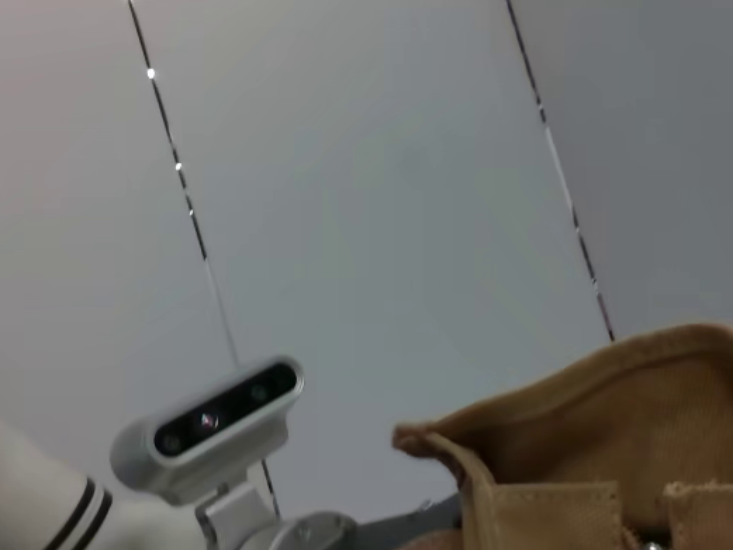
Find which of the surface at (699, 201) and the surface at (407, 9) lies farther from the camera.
The surface at (407, 9) is farther.
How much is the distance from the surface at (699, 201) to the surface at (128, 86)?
Somewhere around 55.8 centimetres.
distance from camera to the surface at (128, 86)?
Maybe 84.6 centimetres.
